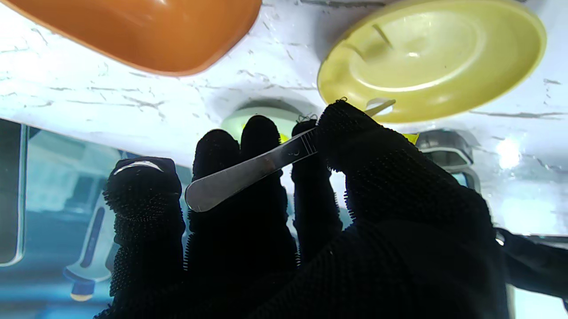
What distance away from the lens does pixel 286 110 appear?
21.4 cm

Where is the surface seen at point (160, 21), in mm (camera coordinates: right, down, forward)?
(-54, -66, 115)

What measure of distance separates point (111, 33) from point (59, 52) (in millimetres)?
117

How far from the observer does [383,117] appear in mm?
172

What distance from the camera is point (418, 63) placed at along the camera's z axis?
0.139 m

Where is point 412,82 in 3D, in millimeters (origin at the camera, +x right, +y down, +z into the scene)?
(86, -49, 153)

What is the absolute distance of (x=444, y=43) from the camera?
0.408ft

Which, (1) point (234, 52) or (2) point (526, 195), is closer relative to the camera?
(1) point (234, 52)

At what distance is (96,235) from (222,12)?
23.17 inches

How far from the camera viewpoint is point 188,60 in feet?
0.375

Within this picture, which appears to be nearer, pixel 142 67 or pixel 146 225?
pixel 146 225

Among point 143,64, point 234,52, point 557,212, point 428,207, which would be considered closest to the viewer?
point 428,207

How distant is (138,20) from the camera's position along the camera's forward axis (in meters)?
0.113

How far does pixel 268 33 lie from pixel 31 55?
199 millimetres

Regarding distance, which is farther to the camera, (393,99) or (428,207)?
(393,99)

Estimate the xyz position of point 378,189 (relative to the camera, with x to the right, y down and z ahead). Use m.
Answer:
(0.028, 0.008, 0.065)

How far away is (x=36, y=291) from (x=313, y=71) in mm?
612

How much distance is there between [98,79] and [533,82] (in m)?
0.318

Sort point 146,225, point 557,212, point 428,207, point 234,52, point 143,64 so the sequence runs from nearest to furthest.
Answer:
point 428,207 < point 146,225 < point 143,64 < point 234,52 < point 557,212

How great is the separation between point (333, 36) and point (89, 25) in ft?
0.384

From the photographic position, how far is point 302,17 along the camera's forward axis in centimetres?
12.5

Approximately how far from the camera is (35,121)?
347mm

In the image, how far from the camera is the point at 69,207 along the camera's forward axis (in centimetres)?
49.8
